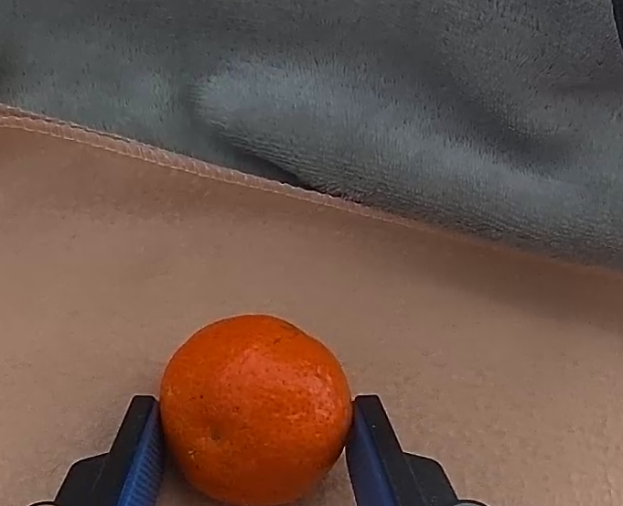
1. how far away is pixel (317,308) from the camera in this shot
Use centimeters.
Roughly 16.0 centimeters.
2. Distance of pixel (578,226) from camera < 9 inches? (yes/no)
yes
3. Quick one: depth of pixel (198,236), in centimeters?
Depth: 16.0 centimeters.
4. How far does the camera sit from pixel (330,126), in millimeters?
Maybe 163 millimeters.
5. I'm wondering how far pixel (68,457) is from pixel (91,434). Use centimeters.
Around 0.8 centimeters.
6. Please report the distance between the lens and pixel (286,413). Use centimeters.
That's 10.2 centimeters.
